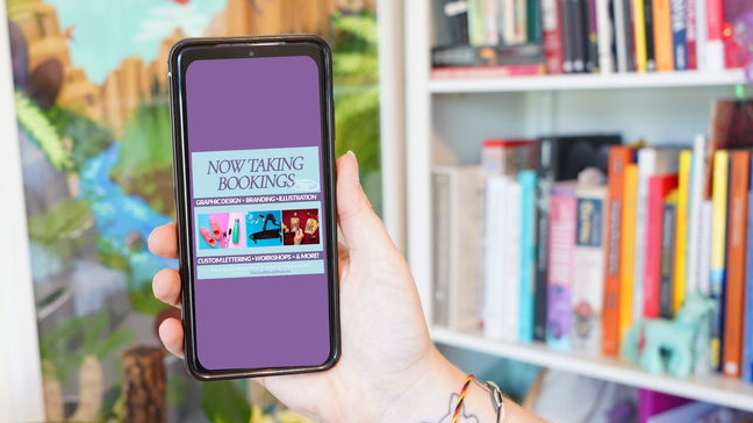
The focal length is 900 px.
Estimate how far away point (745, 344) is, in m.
0.908
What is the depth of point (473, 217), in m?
1.141
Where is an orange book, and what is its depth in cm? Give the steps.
Location: (737, 264)
Edge pixels: (732, 377), (741, 150)
Span in the image = √((741 − 732)² + (377 − 150)²) = 227 px
Physical span ≈ 22.6 cm
Distance = focal length × physical span / span in the image = 900 × 22.6 / 227 = 89.6 cm
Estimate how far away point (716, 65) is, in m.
0.892
